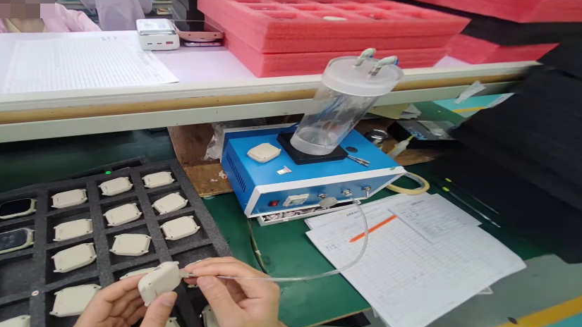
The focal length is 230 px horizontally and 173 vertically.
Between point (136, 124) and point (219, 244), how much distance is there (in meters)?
0.248

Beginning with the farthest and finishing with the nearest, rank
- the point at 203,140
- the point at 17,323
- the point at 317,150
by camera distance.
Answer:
the point at 203,140 → the point at 317,150 → the point at 17,323

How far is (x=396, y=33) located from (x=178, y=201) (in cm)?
43.8

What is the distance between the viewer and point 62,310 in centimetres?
16.0

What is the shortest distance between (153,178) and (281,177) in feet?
0.709

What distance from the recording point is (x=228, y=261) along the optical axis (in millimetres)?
219

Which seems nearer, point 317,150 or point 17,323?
point 17,323

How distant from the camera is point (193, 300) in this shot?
22.3 centimetres

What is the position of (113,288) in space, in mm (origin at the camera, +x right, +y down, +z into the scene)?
(-151, 147, 149)

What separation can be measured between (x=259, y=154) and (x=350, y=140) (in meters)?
0.186

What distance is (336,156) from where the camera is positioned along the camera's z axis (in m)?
0.413

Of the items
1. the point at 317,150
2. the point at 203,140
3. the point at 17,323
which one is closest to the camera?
the point at 17,323

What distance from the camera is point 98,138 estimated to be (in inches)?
20.16

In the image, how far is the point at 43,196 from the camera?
0.249m

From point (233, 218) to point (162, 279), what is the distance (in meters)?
0.228

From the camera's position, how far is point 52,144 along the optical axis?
47.2 cm

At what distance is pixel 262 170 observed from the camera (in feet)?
1.156

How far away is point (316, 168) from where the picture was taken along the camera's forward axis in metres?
0.387

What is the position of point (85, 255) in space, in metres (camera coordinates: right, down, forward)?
(-0.253, 0.154, 0.210)

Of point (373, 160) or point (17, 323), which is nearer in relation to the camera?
point (17, 323)

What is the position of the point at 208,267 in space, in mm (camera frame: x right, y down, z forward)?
(-78, 137, 201)

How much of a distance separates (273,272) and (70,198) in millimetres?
361
